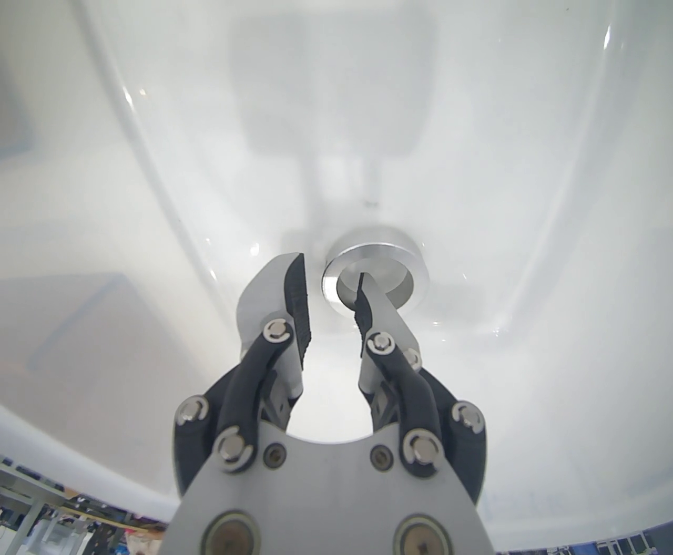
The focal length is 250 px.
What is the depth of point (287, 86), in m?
0.086
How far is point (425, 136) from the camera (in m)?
0.092
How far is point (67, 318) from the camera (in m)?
0.119
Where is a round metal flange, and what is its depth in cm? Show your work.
Pixel: (384, 253)
Edges: (323, 273), (426, 268)
Apparent size = sqrt((426 - 323)^2 + (273 - 268)^2) = 103 px
Physical size ≈ 4.9 cm
Distance = focal length * physical size / apparent size = 250 * 4.9 / 103 = 11.9 cm
